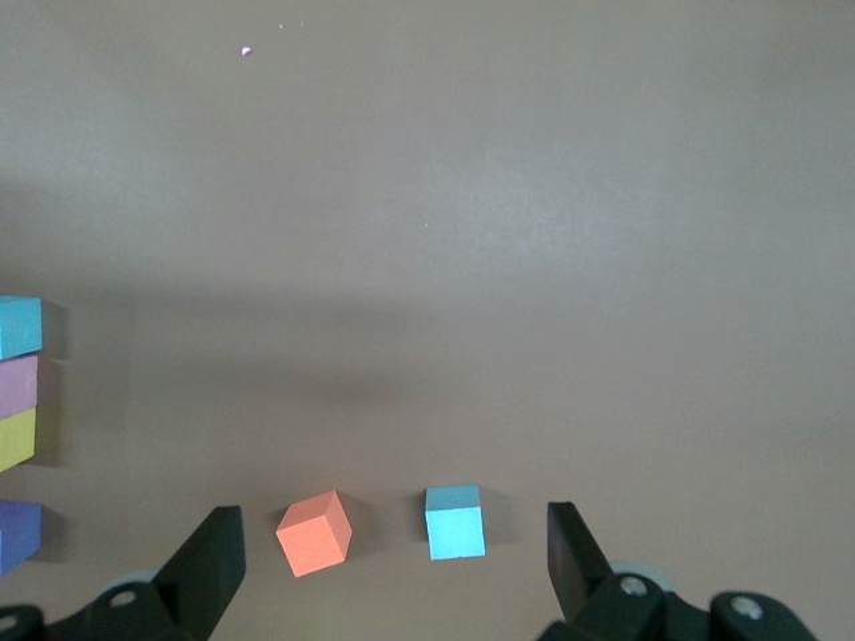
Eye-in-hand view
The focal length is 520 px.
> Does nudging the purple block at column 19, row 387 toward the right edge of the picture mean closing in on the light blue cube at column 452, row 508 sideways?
Yes.
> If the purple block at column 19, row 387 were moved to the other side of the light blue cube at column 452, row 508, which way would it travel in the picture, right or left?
Right.
